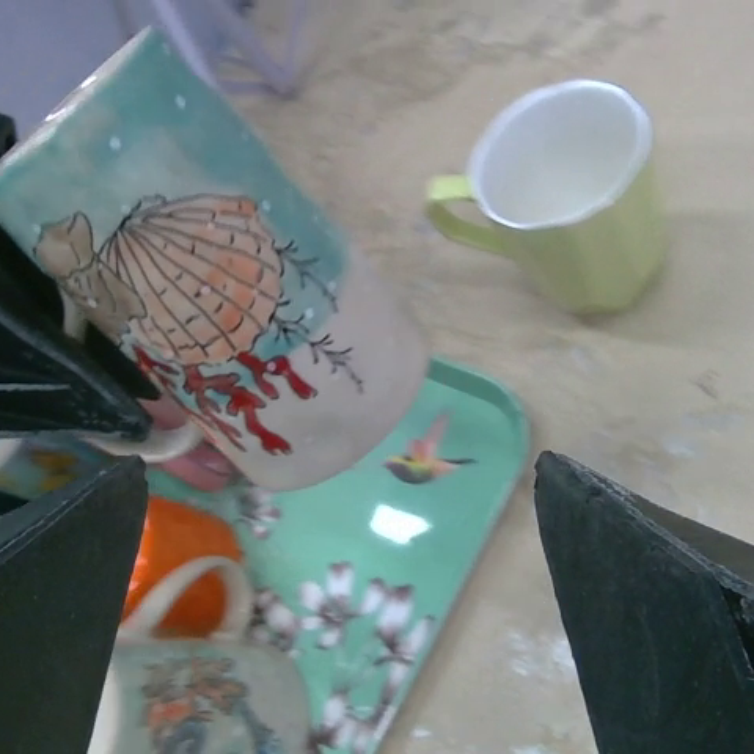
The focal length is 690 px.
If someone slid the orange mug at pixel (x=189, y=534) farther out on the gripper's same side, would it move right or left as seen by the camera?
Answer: Left.
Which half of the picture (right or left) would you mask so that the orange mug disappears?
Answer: Left.
